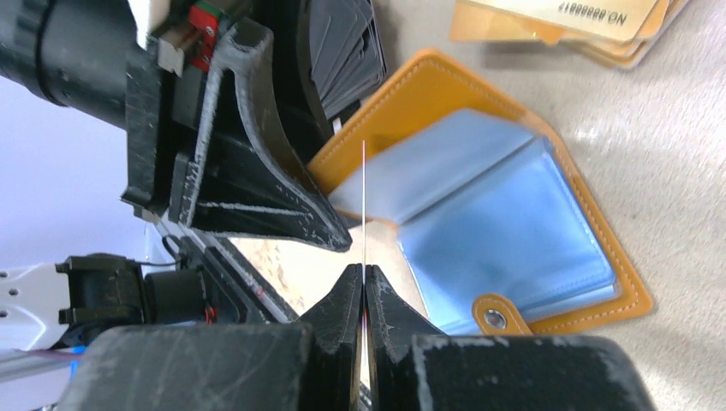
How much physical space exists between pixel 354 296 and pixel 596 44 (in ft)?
0.410

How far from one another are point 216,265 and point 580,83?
0.408 meters

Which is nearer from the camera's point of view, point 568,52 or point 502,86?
point 568,52

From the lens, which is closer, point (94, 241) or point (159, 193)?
point (159, 193)

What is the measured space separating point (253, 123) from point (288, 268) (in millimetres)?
223

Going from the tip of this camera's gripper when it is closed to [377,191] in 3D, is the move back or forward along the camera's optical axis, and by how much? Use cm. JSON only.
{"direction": "forward", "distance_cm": 2.7}

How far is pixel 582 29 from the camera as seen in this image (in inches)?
5.30

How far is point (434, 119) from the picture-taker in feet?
0.461

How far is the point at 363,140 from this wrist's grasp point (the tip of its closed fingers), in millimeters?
55

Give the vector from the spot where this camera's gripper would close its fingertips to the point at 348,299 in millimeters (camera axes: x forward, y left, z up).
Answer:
(-48, 4, 2)

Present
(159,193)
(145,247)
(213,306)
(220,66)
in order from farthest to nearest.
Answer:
(145,247)
(213,306)
(159,193)
(220,66)

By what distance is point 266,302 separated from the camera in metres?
0.361

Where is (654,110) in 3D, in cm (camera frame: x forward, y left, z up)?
(13.7, -10.6, 3.7)

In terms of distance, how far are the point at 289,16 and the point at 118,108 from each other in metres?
0.069

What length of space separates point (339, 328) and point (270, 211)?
0.100 meters

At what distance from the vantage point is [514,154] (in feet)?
0.503

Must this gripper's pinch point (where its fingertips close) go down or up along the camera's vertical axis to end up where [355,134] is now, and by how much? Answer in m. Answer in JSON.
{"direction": "up", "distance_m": 0.057}

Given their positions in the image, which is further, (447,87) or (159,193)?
(159,193)

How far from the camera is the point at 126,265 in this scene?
1.251 feet

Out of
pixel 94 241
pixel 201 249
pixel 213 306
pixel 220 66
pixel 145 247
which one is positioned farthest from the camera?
pixel 145 247

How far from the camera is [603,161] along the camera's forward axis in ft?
0.489

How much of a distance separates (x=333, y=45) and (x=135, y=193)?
0.506ft

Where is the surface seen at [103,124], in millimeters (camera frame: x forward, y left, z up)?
(560, 406, 131)

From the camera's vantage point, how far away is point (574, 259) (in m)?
0.148

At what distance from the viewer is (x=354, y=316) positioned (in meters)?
0.089

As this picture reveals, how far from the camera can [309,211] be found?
0.175 m

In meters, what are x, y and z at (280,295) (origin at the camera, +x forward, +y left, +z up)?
(0.341, 0.082, -0.078)
